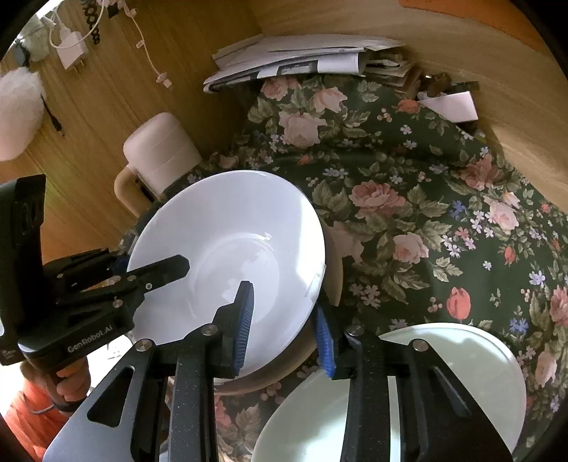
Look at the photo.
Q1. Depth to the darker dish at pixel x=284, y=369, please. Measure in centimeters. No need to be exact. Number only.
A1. 10

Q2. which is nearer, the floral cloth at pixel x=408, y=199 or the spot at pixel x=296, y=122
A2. floral cloth at pixel x=408, y=199

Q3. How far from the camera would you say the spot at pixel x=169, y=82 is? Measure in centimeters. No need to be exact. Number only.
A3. 22

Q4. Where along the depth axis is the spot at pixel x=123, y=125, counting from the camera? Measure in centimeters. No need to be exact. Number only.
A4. 22

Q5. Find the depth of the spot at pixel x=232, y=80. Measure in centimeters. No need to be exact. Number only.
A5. 21

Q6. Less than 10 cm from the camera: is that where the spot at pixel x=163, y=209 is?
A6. No

